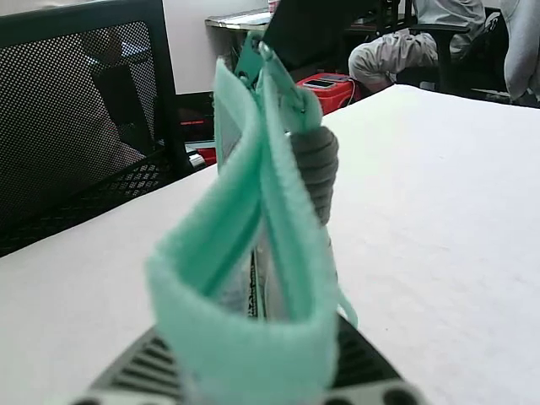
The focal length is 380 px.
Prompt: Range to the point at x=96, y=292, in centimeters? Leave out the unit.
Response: 33.4

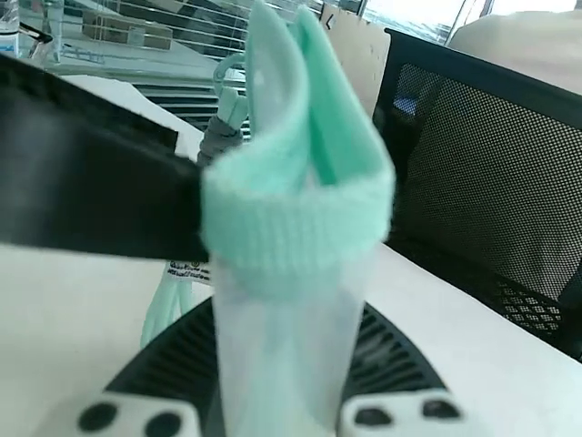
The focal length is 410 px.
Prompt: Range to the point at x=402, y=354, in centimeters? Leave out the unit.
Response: 9.3

